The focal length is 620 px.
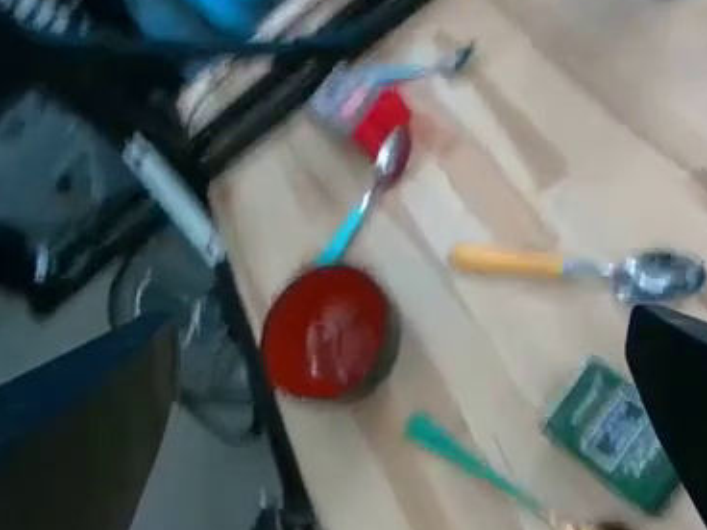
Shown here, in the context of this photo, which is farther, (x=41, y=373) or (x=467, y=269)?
(x=467, y=269)

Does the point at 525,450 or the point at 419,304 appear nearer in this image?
the point at 525,450

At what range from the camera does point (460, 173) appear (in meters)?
0.548

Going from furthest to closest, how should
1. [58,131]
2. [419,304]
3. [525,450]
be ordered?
1. [58,131]
2. [419,304]
3. [525,450]

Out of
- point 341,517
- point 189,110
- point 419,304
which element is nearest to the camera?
point 341,517

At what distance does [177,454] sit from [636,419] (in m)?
1.508

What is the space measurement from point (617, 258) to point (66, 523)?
434 mm

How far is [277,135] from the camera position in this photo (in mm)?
701

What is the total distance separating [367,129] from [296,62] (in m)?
0.182

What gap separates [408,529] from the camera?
44.9 cm

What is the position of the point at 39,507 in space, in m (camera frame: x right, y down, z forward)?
(-0.034, 0.026, 0.069)

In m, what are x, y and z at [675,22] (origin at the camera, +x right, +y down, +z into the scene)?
(0.262, -0.198, 0.495)

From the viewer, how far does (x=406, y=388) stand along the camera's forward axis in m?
0.494

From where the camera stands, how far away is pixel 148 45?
582 mm

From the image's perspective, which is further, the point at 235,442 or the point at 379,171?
the point at 235,442

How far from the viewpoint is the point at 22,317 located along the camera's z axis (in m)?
2.375

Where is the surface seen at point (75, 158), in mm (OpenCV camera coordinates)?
(-1171, -451, 2627)

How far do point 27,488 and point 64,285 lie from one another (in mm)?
774

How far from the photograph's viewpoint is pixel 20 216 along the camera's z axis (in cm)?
267.5

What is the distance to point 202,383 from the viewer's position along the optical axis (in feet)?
4.702

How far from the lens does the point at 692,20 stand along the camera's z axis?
1.600 feet

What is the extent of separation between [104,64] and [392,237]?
0.313 m

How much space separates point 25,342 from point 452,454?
2243 millimetres
